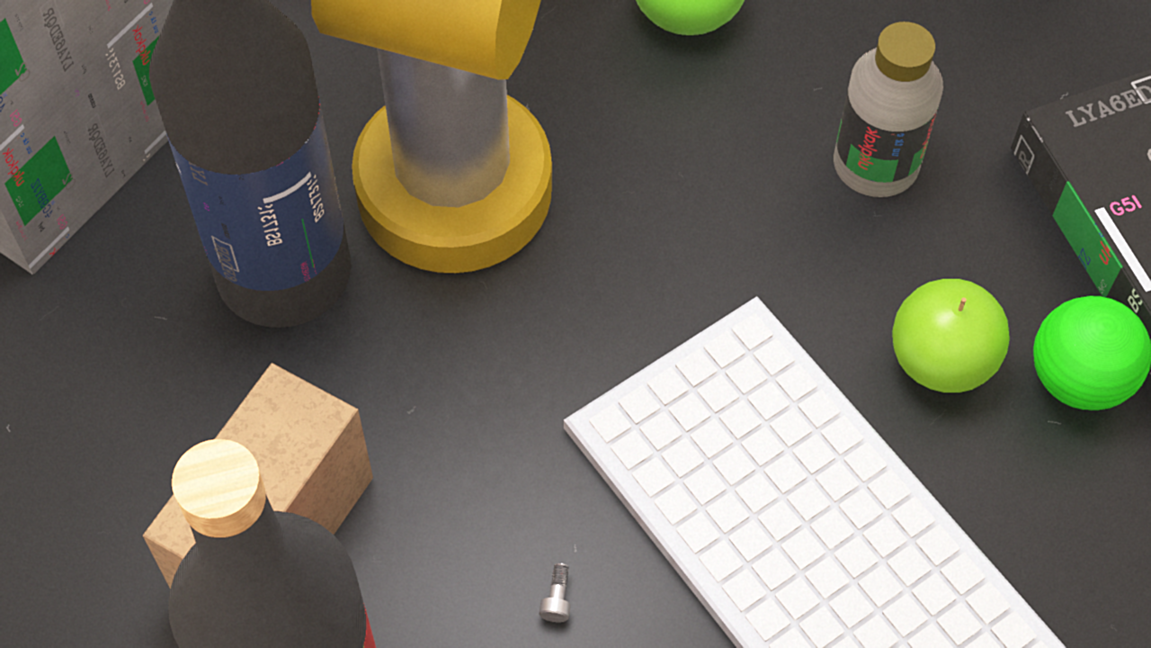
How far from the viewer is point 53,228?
3.351ft

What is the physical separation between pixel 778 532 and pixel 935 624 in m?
0.090

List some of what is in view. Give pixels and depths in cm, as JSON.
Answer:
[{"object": "ball", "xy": [1092, 353], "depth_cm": 94.4}]

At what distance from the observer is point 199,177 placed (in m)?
0.895

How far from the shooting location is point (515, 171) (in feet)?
3.355

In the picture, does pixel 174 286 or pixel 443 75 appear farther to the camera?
pixel 174 286

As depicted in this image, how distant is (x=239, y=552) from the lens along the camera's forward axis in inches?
26.03

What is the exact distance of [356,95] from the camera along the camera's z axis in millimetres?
1091

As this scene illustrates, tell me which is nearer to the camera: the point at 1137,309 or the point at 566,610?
the point at 566,610

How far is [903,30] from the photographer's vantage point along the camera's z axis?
0.979 meters

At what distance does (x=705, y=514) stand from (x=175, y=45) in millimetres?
352

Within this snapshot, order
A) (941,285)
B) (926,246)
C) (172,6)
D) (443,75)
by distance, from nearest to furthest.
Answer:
(172,6) < (443,75) < (941,285) < (926,246)

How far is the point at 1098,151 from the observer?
1.030 meters

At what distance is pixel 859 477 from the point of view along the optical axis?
954 millimetres

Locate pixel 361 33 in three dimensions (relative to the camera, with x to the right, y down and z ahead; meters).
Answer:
(-0.102, -0.138, 0.878)

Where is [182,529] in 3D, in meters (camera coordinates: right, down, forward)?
(-0.185, 0.097, 0.867)

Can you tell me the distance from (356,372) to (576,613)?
0.599 ft

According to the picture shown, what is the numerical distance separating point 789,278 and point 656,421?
4.95 inches
